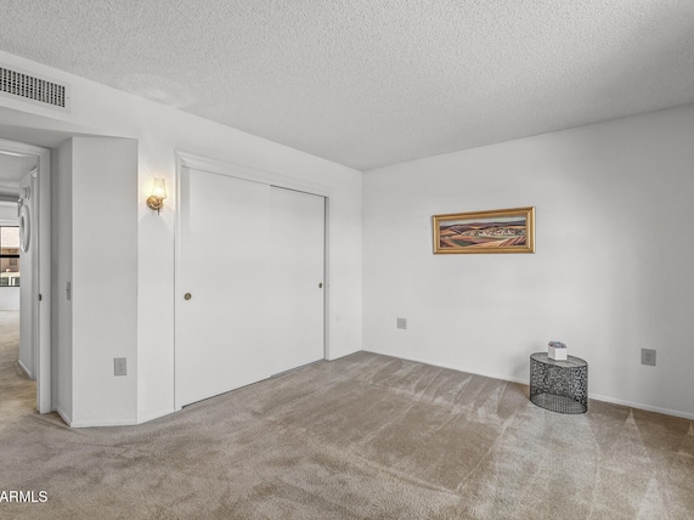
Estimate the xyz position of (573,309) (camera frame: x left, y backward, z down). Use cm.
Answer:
(-206, -323, 45)

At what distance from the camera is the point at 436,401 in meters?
3.05

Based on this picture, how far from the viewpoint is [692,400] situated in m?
2.70

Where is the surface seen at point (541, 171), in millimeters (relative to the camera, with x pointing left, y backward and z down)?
(-1865, -3408, -846)

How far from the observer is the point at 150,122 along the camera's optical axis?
8.92 feet

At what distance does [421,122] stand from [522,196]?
1.29m

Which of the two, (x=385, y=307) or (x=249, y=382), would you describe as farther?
(x=385, y=307)

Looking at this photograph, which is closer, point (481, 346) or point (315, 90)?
point (315, 90)

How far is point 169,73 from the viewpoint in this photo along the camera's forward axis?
2.32m

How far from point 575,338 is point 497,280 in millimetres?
854

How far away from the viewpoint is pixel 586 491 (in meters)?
1.86

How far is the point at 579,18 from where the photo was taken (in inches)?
69.7

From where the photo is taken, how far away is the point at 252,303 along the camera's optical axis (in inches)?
139

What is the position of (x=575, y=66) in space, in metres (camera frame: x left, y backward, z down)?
(-1.42, -2.21, -1.21)

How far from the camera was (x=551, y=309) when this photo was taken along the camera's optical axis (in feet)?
11.0

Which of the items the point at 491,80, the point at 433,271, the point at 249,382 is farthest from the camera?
the point at 433,271

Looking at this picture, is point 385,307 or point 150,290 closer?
point 150,290

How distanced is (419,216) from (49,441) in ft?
12.5

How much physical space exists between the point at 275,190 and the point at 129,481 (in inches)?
106

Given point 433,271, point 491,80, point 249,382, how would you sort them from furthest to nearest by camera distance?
point 433,271
point 249,382
point 491,80

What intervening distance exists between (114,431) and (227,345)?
1.04 metres

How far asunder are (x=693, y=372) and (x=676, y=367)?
0.10m

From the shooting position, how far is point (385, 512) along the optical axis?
5.62 feet
